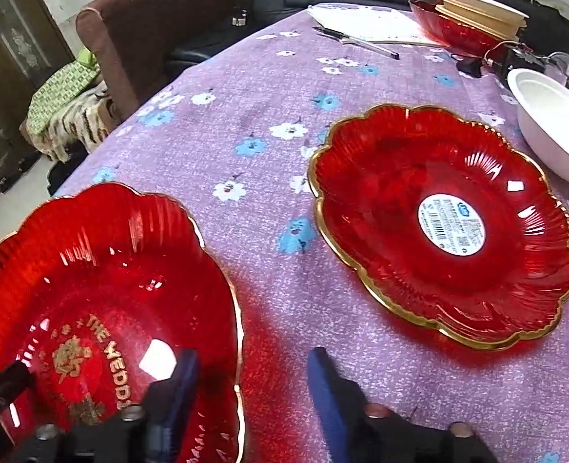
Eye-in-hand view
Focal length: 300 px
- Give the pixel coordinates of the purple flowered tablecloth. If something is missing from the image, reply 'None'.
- 268,88
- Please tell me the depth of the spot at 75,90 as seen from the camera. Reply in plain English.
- Roughly 1426 millimetres from the viewpoint.
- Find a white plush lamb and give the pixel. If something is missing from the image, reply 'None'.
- None
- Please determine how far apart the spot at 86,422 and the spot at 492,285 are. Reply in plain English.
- I'd say 223 millimetres.
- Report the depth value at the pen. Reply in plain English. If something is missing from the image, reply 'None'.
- About 322 millimetres from the camera.
